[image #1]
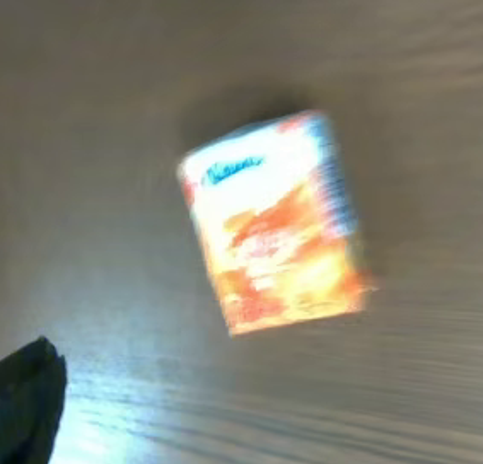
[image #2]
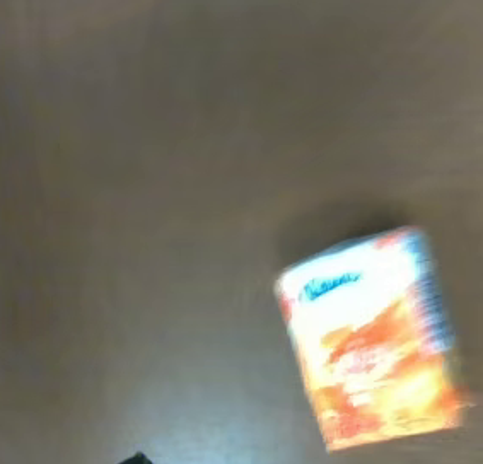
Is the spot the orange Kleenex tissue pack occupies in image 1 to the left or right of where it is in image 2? Left
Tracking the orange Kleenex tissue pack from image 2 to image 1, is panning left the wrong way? No
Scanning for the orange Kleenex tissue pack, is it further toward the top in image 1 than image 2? Yes
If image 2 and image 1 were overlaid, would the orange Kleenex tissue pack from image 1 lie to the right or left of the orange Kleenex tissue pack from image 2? Left
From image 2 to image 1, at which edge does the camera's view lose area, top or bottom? Top
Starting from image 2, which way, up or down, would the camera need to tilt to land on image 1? Down
